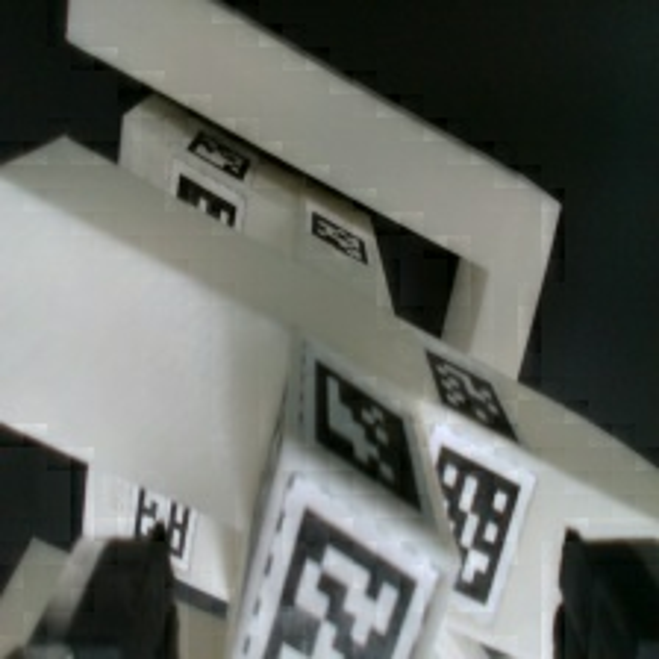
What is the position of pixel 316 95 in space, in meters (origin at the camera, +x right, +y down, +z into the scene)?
(-0.006, -0.044, 0.159)

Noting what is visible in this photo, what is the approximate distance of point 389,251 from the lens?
0.200 metres

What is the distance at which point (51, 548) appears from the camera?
145 mm

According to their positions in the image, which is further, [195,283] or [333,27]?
[333,27]

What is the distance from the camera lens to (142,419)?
103mm

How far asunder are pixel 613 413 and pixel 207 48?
0.633 feet

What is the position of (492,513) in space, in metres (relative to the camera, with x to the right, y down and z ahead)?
(0.037, 0.025, 0.109)

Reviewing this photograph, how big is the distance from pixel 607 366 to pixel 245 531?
0.569ft

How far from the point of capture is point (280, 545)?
0.239ft

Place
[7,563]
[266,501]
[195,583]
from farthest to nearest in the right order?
1. [7,563]
2. [195,583]
3. [266,501]

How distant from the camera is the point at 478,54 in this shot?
0.595 feet

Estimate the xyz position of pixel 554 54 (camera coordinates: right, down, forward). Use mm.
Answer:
(85, -59, 181)

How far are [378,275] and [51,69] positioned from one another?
13.8 centimetres

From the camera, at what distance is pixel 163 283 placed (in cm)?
9.7

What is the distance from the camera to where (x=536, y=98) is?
0.184 m

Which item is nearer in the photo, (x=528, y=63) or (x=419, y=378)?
(x=419, y=378)

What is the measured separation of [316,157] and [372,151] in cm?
2.0

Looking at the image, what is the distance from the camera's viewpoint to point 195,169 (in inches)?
6.35

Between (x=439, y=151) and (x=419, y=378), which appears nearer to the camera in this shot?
(x=419, y=378)

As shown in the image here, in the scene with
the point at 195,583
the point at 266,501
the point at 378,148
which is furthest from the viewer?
the point at 195,583

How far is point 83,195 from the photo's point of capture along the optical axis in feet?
0.332

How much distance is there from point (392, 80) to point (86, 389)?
0.128m

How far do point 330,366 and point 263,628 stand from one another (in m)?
0.033
